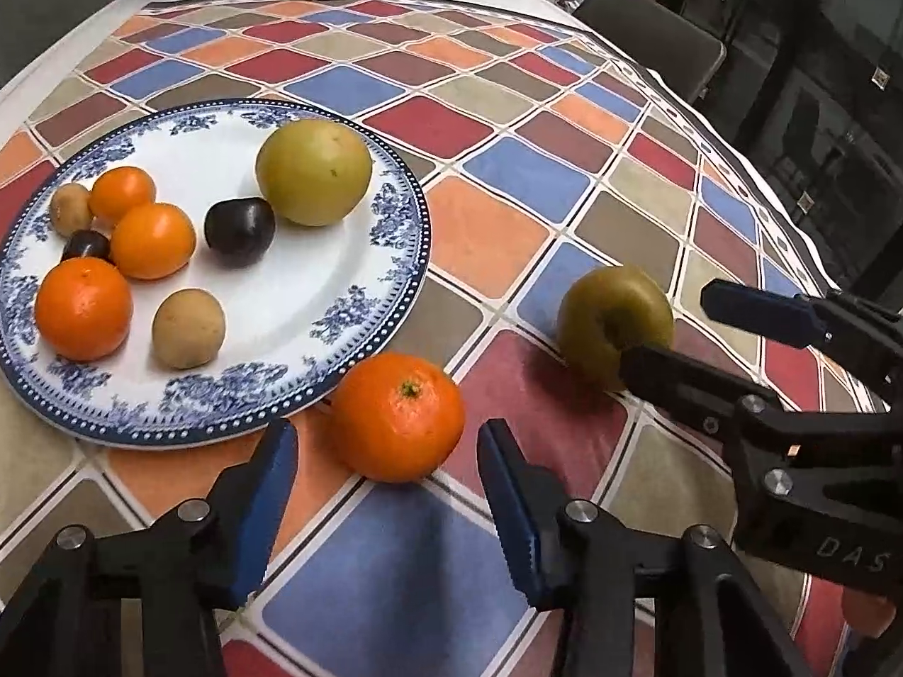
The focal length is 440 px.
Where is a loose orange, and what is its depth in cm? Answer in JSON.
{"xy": [397, 418], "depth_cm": 11.6}
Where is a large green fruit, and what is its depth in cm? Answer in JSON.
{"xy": [610, 326], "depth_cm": 14.2}
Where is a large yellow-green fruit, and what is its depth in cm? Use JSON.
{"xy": [314, 171], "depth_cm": 16.3}
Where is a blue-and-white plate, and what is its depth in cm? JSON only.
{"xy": [323, 326], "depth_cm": 15.6}
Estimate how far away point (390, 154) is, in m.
0.219
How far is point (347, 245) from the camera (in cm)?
18.7
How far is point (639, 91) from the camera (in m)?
0.422
